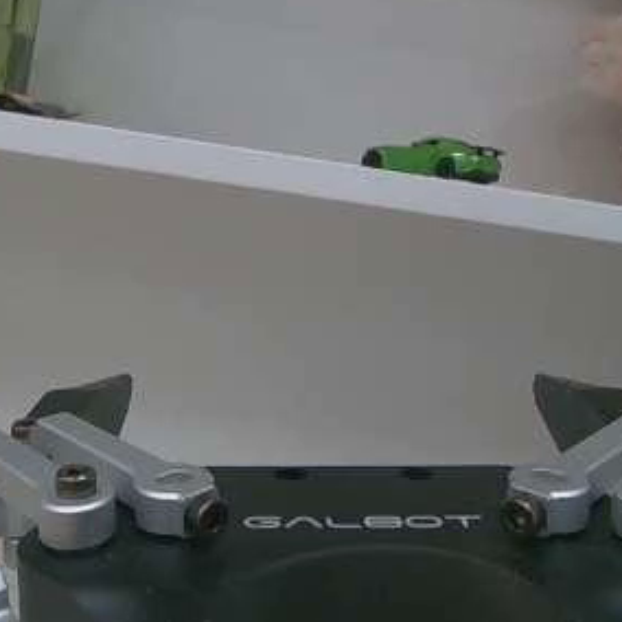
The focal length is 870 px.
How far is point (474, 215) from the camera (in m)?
0.42
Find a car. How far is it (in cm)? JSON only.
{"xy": [430, 158], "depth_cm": 47.2}
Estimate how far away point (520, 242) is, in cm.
66.9
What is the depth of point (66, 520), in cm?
12.3
